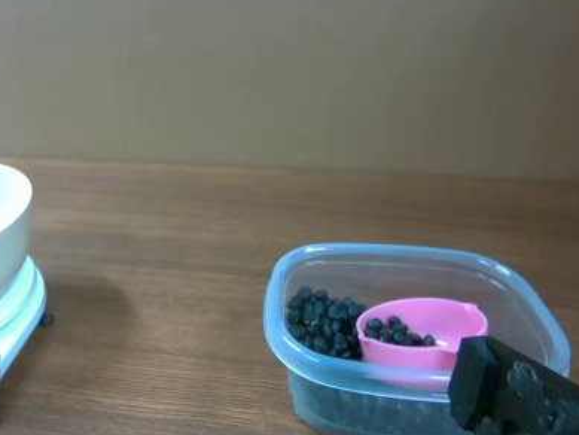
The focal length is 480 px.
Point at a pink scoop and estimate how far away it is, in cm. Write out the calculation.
Pixel: (444, 318)
Edges: (357, 333), (485, 333)
Size in pixels = 485 - 357 = 128 px
Real size: about 7.8 cm
Depth = focal length * real size / size in pixels = 480 * 7.8 / 128 = 29.2 cm
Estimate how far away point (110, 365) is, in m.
0.334
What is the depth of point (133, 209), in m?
0.535
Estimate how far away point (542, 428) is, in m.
0.072
